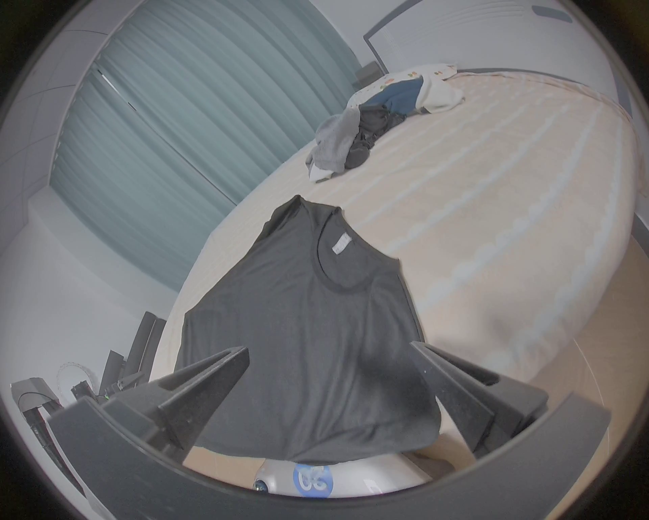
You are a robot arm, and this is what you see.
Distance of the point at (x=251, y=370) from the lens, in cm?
Roughly 21.2cm

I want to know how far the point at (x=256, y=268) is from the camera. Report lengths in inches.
Roughly 14.3in

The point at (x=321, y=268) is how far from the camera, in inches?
Roughly 9.7in

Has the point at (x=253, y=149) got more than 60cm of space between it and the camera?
Yes

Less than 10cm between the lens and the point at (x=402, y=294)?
No

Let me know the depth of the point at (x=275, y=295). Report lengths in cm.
Roughly 27.4cm

